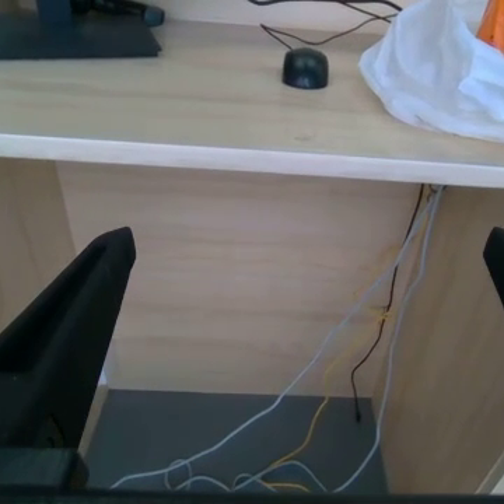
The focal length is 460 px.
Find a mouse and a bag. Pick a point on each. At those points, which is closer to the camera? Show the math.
Mouse: pixel (305, 65), depth ≈ 49.0 cm
Bag: pixel (450, 84), depth ≈ 36.9 cm
Comparison: 36.9 < 49.0
Closer: bag
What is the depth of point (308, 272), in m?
1.023
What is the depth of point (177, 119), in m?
0.383
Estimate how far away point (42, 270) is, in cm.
84.5
